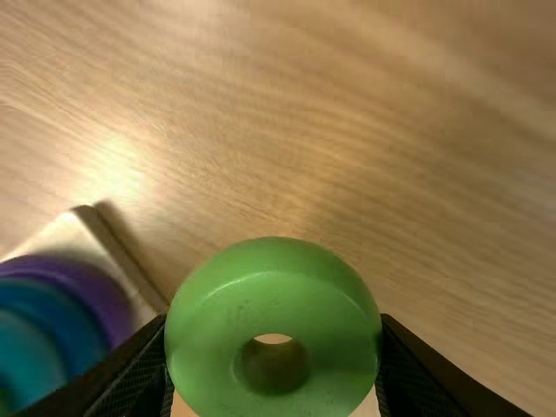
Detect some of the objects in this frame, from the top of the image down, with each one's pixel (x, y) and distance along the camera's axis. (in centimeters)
- wooden base: [79, 233], 15.6 cm
- purple ring: [93, 287], 14.3 cm
- blue ring: [82, 344], 12.5 cm
- blue ring: [31, 367], 10.5 cm

